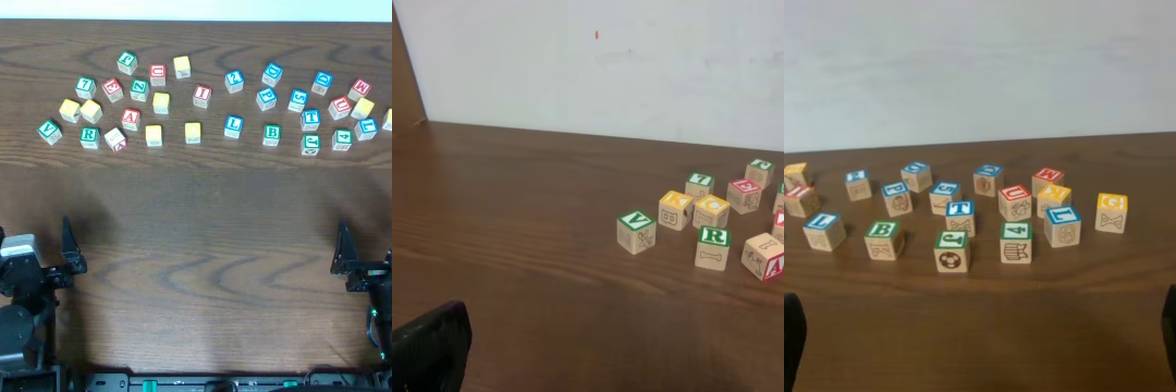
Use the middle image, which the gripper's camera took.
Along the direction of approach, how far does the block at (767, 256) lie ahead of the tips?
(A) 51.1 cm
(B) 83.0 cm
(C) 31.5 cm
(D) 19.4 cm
(D)
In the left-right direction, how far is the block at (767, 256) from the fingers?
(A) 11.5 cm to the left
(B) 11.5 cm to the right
(B)
